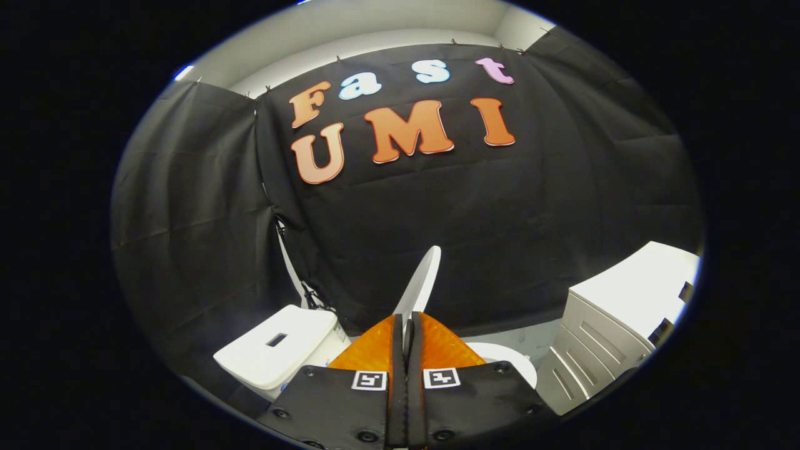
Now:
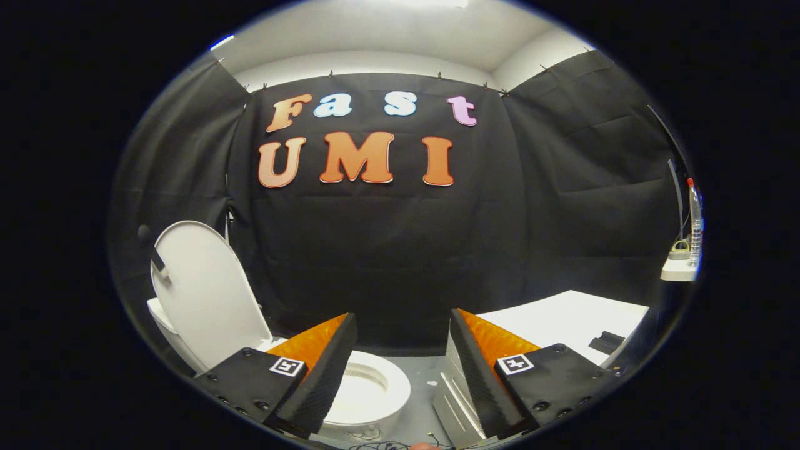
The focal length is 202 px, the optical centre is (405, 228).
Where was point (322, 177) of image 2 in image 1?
[376, 159]
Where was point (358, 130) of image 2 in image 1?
[399, 103]
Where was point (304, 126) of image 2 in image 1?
[335, 112]
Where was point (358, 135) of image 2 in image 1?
[401, 108]
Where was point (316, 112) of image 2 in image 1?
[342, 96]
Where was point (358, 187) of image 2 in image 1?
[418, 162]
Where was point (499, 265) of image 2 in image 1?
[574, 223]
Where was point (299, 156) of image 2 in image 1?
[341, 143]
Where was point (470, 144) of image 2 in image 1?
[517, 101]
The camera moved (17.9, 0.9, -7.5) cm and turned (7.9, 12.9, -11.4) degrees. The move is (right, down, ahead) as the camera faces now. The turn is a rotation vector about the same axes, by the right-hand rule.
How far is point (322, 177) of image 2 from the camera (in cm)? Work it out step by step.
Match in image 1: (376, 159)
Lens distortion: too large to triangulate
Depth ≈ 104.6 cm
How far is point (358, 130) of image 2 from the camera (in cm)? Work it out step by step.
Match in image 1: (399, 103)
Lens distortion: too large to triangulate
Depth ≈ 105.6 cm
